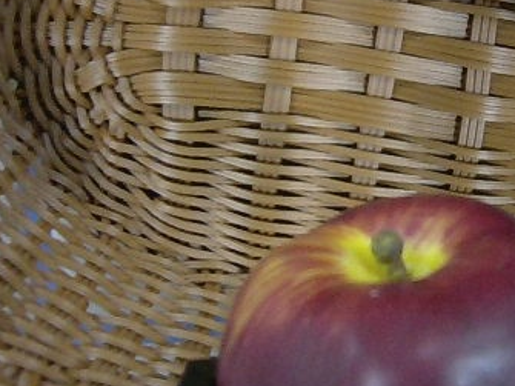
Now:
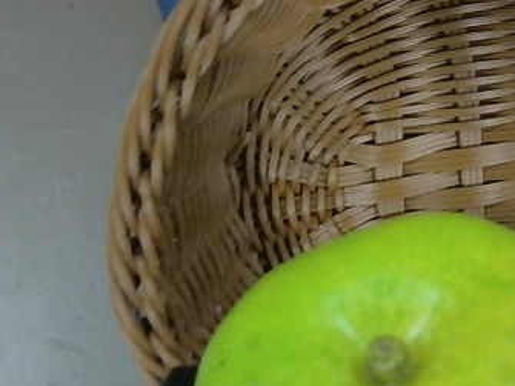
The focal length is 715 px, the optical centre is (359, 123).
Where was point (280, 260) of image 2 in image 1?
[38, 96]
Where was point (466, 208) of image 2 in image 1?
[268, 85]
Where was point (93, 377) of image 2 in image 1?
out of view
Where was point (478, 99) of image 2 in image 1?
out of view
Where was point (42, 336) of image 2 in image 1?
out of view
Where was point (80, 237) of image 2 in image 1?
out of view
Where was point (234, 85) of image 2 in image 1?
out of view
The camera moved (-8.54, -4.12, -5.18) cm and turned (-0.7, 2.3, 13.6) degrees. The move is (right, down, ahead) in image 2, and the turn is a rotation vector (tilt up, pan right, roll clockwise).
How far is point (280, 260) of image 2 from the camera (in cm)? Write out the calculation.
Same point in image 1: (38, 96)
Lens distortion: small
Corrected for the turn = (38, 96) rotated by (0.7, -2.3, -13.6) degrees = (5, 168)
Parallax in x = 5 − 280 = -275 px
Pixels from centre = 5 − 359 = -354 px
Depth = (focal length × move right − pixels from centre × move ahead) / parallax = (715 × (-8.54) − (-354) × (-5.18)) / (-275) = (-6106.1 − 1833.72) / (-275) = -7939.82 / (-275) = 28.9 cm
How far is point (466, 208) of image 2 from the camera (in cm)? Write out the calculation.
Same point in image 1: (268, 85)
Lens distortion: small
Corrected for the turn = (268, 85) rotated by (0.7, -2.3, -13.6) degrees = (231, 102)
Parallax in x = 231 − 466 = -235 px
Pixels from centre = 231 − 359 = -128 px
Depth = (focal length × move right − pixels from centre × move ahead) / parallax = (715 × (-8.54) − (-128) × (-5.18)) / (-235) = (-6106.1 − 663.04) / (-235) = -6769.14 / (-235) = 28.8 cm
